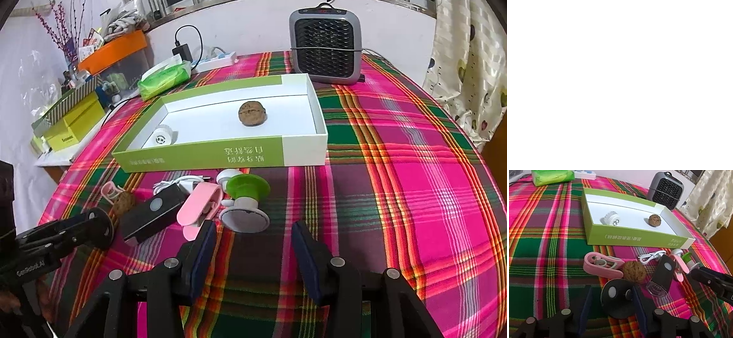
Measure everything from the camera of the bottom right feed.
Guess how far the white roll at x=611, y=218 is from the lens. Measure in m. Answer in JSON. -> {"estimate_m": 0.192}
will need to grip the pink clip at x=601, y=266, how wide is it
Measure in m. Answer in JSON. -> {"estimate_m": 0.025}
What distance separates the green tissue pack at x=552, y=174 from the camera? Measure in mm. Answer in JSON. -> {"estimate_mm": 279}
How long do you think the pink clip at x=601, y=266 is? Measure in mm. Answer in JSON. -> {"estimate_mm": 41}
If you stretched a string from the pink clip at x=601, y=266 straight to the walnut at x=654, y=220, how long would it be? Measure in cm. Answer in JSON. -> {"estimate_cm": 18.4}
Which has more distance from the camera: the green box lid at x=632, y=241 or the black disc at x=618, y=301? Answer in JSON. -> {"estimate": "green box lid"}
